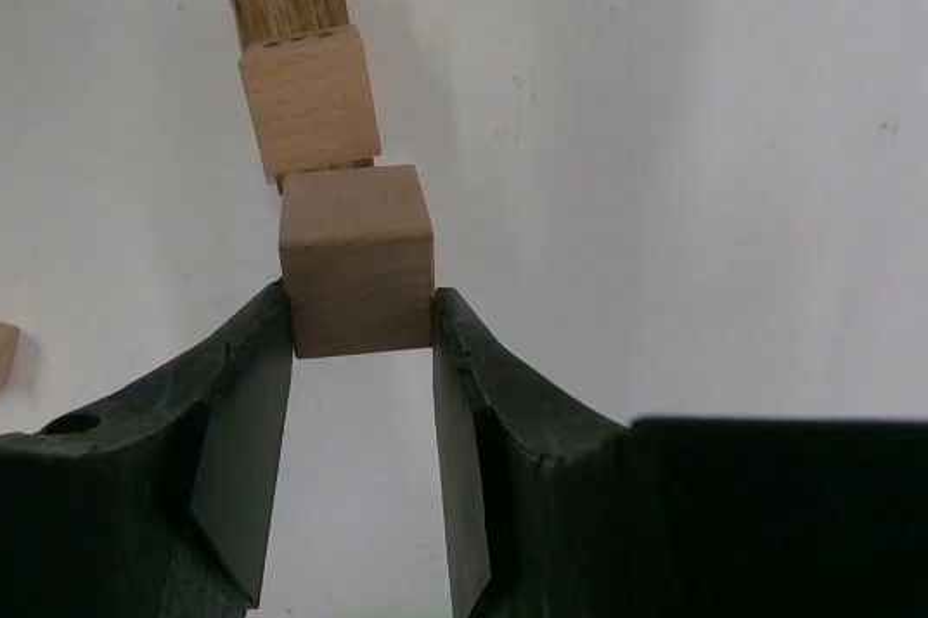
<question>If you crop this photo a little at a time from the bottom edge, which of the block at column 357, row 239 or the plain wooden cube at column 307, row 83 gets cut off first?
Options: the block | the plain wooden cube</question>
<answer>the block</answer>
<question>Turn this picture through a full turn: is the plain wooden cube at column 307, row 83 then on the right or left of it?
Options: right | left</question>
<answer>left</answer>
